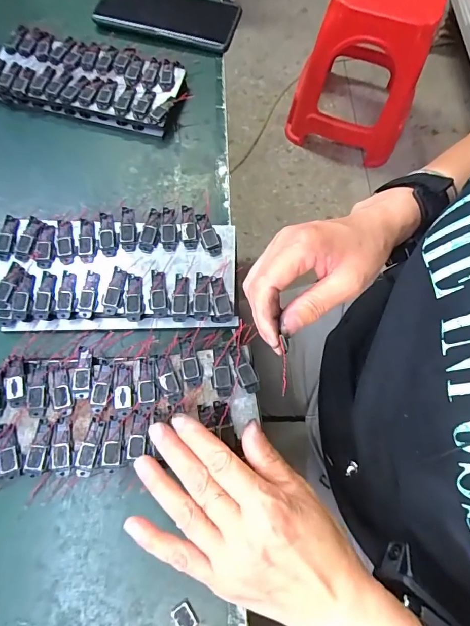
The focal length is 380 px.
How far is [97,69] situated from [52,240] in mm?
208

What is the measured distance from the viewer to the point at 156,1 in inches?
17.85

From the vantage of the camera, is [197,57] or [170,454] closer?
[170,454]

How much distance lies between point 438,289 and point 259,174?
1094mm

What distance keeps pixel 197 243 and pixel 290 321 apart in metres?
0.122

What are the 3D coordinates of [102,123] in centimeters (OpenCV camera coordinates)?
(-13.8, -19.9, 39.1)

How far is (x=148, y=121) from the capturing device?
37.5 centimetres

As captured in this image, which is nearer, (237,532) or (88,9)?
(237,532)

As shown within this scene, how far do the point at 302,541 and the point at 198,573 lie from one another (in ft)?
0.225

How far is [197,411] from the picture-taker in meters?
0.290

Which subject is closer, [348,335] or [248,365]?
[248,365]

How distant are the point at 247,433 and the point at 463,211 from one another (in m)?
0.192

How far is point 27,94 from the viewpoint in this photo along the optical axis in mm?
386

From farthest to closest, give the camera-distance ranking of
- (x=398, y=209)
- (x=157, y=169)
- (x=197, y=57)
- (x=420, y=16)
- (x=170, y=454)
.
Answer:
1. (x=420, y=16)
2. (x=197, y=57)
3. (x=157, y=169)
4. (x=398, y=209)
5. (x=170, y=454)

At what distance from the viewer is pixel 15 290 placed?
31.4cm

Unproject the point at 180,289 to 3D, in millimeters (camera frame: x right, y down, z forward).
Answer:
(-46, -20, 318)

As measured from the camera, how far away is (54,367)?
299 millimetres

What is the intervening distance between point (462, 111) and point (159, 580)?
157.5 cm

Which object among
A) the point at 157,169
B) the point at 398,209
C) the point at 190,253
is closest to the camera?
the point at 398,209

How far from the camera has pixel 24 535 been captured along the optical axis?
28.3 cm

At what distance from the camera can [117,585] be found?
0.275m

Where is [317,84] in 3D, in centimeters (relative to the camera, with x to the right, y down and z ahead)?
(23.7, -65.5, 106.5)

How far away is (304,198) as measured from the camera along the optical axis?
3.909 ft
